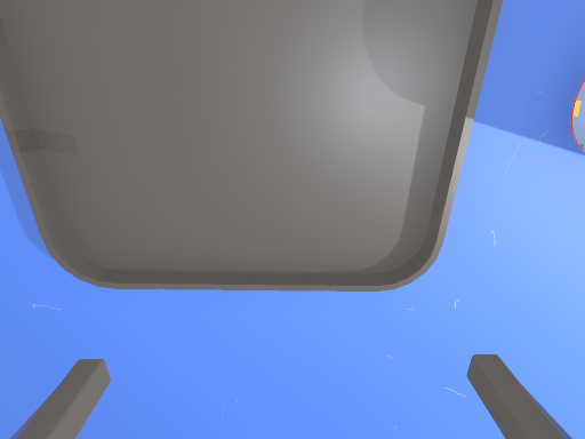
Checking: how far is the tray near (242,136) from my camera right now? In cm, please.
18.8 centimeters
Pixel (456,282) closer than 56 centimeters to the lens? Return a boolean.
true
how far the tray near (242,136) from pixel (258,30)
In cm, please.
5.7 centimeters
